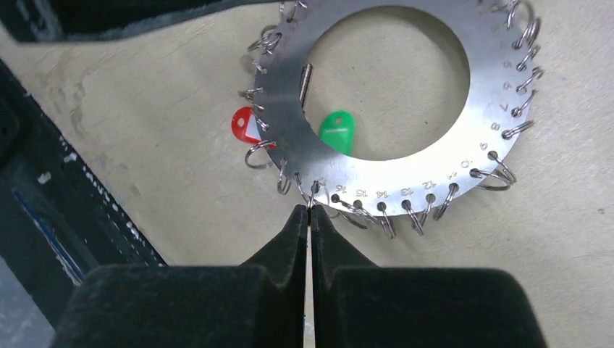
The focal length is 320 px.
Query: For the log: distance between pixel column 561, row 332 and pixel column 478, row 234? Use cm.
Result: 6.7 cm.
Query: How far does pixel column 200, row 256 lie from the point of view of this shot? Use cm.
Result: 21.7 cm.
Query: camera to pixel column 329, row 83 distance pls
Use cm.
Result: 18.7 cm.
